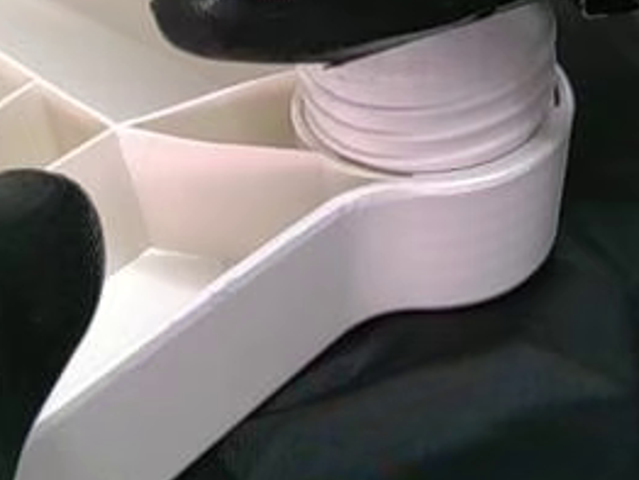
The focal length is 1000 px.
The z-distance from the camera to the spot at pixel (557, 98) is 19.4 centimetres.
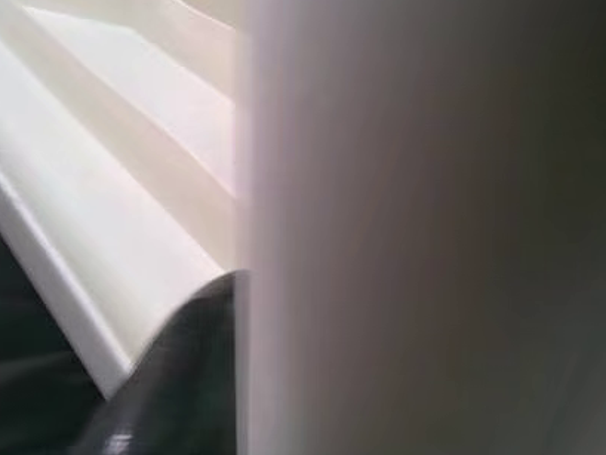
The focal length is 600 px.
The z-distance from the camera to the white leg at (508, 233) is 5.7 centimetres.
